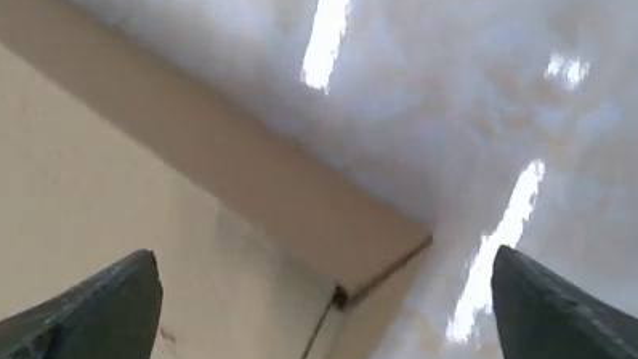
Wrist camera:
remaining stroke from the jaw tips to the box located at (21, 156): 0.053m
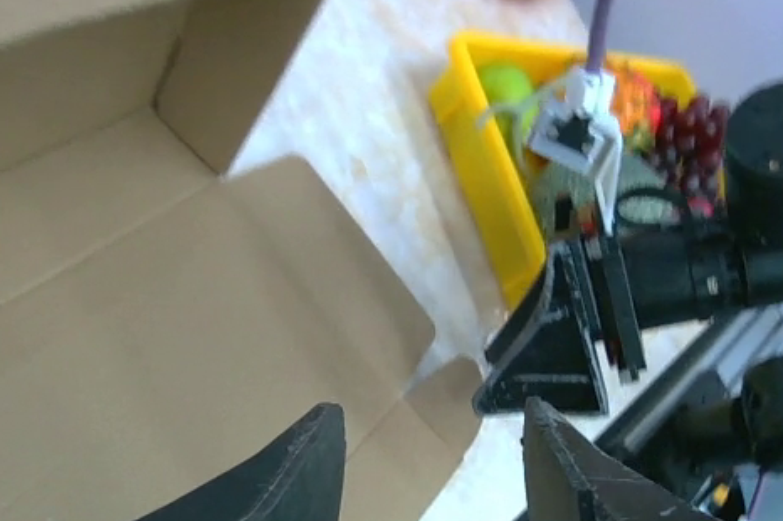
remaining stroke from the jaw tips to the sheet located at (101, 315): 0.144m
